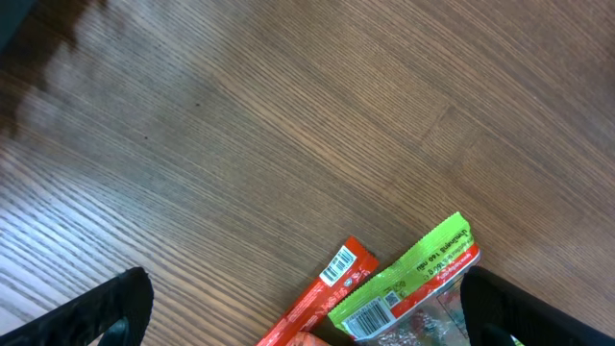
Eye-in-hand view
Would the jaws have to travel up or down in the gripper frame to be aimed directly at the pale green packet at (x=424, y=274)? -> Down
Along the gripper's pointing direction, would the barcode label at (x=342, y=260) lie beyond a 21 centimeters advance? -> No
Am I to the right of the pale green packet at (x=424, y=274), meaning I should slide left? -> No
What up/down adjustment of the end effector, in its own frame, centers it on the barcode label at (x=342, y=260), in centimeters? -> Down by 10.5 centimeters
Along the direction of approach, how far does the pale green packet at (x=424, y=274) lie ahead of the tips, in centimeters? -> 13.6 centimeters
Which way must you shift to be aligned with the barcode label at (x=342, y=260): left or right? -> Right
